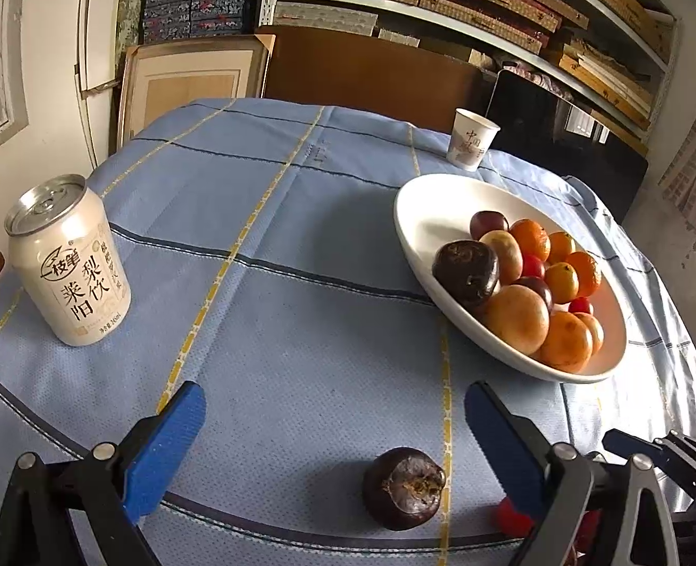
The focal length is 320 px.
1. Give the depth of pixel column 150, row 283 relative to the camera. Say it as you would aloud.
Eight inches.
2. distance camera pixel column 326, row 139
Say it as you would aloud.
Sixteen inches.
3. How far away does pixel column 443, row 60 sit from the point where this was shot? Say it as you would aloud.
Thirty-nine inches.
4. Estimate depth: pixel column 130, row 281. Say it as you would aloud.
Seven inches.
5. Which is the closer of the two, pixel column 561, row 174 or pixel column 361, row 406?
Pixel column 361, row 406.
